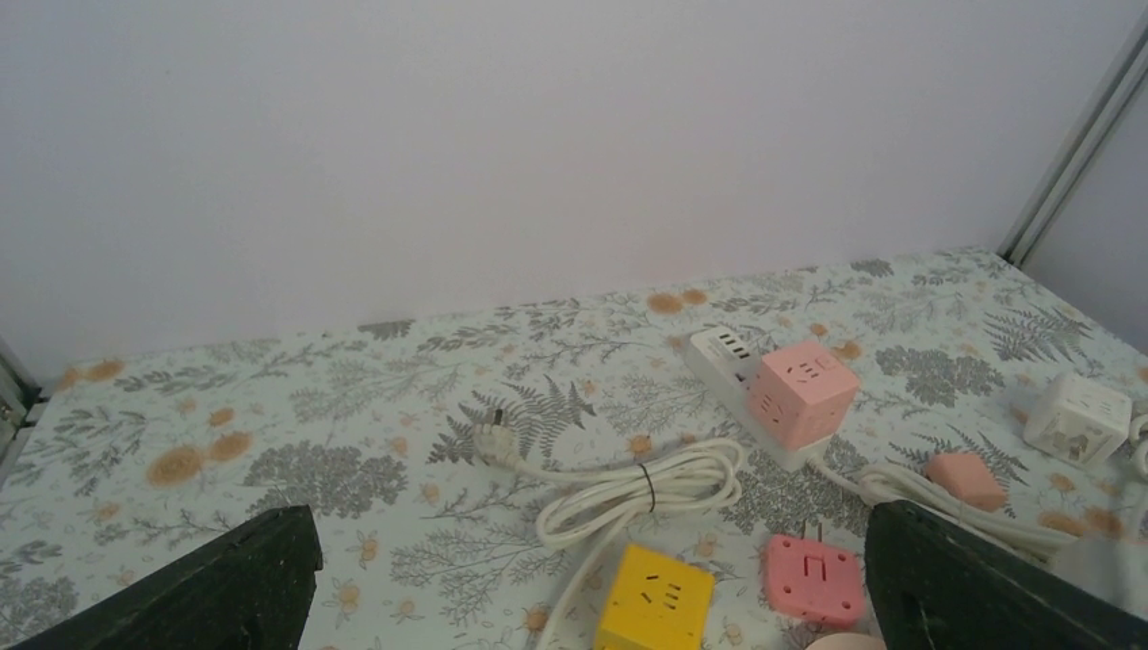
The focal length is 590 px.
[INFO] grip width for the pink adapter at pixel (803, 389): 3 in.
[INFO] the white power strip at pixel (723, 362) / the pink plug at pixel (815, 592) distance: 9 in.
